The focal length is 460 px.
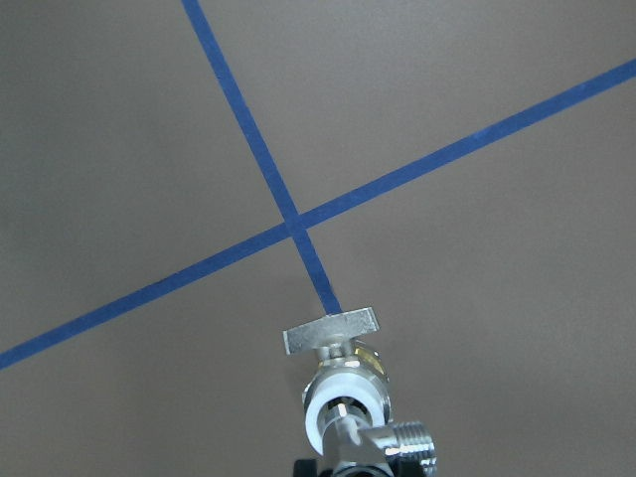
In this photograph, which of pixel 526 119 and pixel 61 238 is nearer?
pixel 526 119

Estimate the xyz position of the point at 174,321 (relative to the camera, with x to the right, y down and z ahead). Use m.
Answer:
(-0.092, 0.054, 0.294)

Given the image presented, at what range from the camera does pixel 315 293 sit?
0.286 m

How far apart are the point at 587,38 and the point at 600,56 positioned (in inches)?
0.52

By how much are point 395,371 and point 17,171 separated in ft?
0.917

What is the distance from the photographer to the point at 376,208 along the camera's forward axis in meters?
0.283

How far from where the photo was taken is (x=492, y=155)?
0.909 ft

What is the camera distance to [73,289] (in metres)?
0.300

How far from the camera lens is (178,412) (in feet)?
0.958

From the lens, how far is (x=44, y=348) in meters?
0.301

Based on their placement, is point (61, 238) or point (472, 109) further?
point (61, 238)

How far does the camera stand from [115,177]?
299 millimetres

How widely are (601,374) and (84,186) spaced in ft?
1.120

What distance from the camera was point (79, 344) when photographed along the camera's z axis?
29.9cm

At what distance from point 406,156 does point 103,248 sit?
0.203m

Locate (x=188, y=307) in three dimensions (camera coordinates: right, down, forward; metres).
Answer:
(-0.083, 0.045, 0.293)

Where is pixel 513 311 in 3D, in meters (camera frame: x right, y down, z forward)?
(0.117, 0.045, 0.274)

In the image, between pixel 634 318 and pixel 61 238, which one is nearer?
pixel 634 318

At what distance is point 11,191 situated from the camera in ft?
1.003

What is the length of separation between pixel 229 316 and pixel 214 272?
29mm

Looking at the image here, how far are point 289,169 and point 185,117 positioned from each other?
3.00 inches
